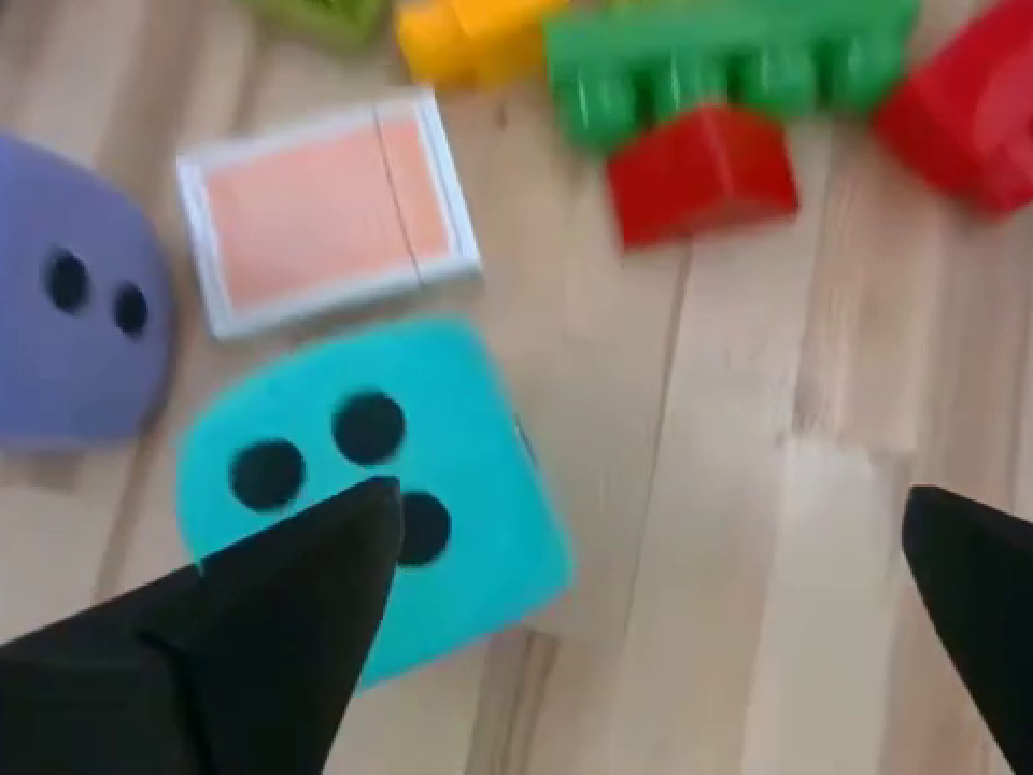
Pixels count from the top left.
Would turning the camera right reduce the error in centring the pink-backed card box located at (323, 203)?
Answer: No.
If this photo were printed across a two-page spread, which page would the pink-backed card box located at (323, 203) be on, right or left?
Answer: Left.
